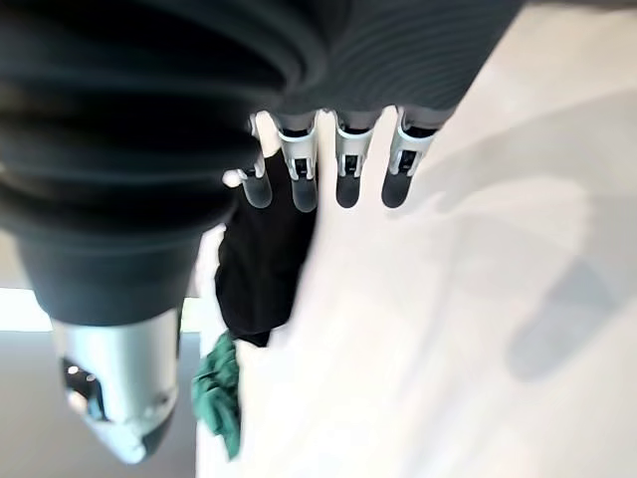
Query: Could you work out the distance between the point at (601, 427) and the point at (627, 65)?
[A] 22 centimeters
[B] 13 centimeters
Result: [B]
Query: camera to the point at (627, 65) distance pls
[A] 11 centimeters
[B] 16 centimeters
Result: [A]
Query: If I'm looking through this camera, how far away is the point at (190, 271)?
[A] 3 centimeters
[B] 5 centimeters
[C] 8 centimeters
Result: [C]
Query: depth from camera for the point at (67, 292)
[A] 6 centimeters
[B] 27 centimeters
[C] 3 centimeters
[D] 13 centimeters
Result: [A]
